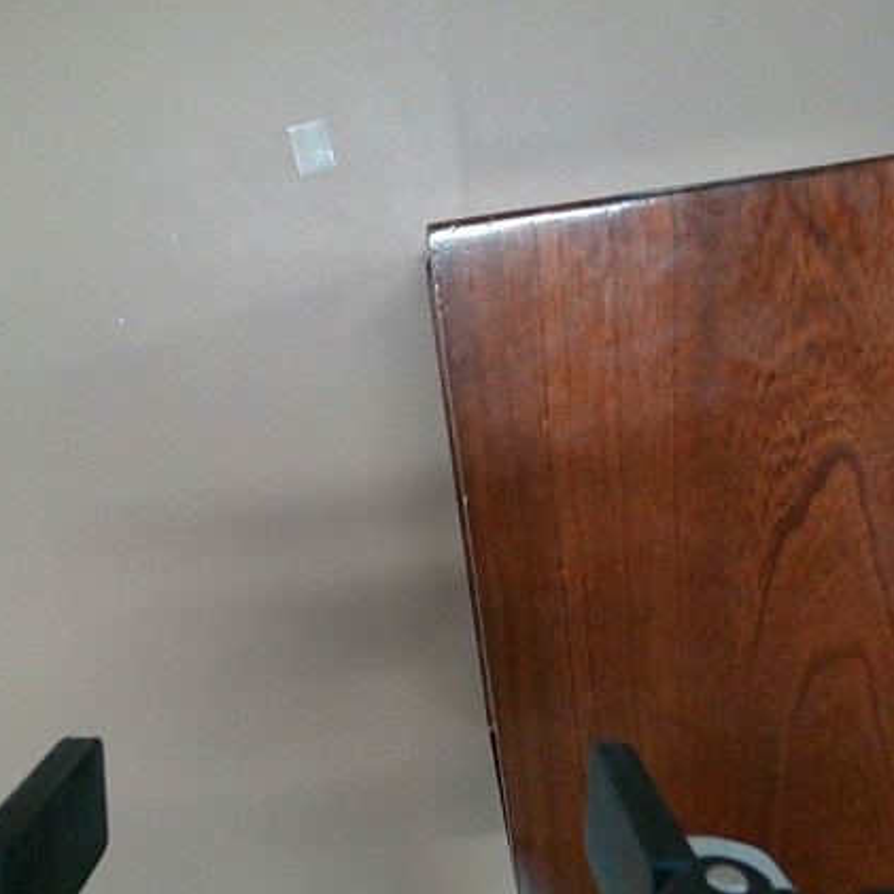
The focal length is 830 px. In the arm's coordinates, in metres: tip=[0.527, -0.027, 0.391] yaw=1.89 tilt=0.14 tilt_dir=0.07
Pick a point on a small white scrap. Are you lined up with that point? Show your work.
Small white scrap: pixel (311, 145)
Where the gripper would land: (395, 427)
Error right in the picture ≈ -0.049 m
Error up in the picture ≈ 0.179 m
Picture right, in the arm's axes = (cos(yaw), sin(yaw)) = (cos(1.89), sin(1.89)) = (-0.314, 0.949)
Picture up, in the arm's axes = (-sin(yaw), cos(yaw)) = (-0.949, -0.314)
Move = error right × picture right + error up × picture up = -0.049 × (-0.314, 0.949) + 0.179 × (-0.949, -0.314) = (-0.154, -0.103) m
Goal = tip + move = (0.527, -0.027) + (-0.154, -0.103) = (0.373, -0.130) m
Distance to move = √((-0.154)² + (-0.103)²) = 0.185 m
Lined up (within 0.02 m)? 0.185 ≥ 0.02, so no
